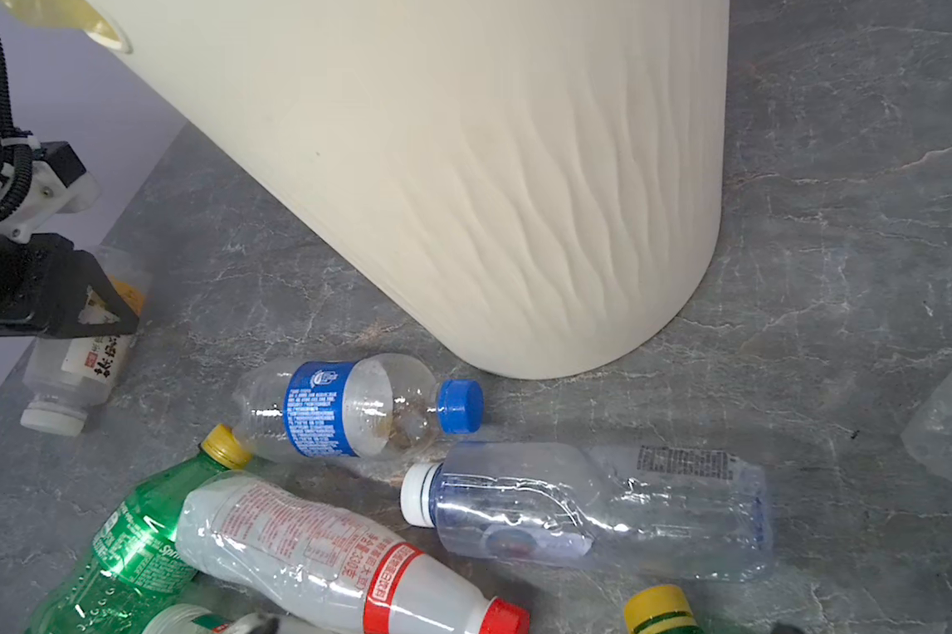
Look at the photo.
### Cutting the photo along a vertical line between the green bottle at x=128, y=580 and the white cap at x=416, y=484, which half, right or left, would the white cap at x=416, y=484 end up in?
Right

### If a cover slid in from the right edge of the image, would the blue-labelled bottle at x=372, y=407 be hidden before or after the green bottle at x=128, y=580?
Before

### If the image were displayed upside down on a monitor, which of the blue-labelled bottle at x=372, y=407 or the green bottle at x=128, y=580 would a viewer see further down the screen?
The blue-labelled bottle

